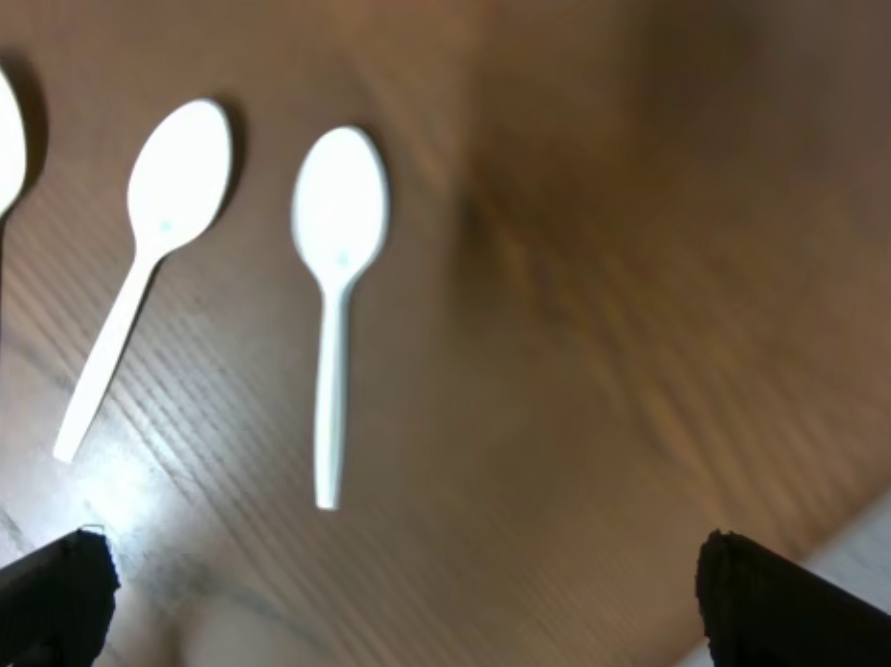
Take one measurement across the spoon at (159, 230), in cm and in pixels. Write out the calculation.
Physical span ~ 17.3 cm
Edges: (66, 462), (211, 102)
Span in the image = sqrt((211 - 66)**2 + (462 - 102)**2) = 388 px
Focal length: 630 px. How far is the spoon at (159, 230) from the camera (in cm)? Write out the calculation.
Depth = focal length * physical span / span in the image = 630 * 17.3 / 388 = 28.1 cm
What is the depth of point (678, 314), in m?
0.29
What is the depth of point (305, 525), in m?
0.29
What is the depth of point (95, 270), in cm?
27.4
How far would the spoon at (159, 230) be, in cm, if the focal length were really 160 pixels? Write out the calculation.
Depth = focal length * physical span / span in the image = 160 * 17.3 / 388 = 7.1 cm
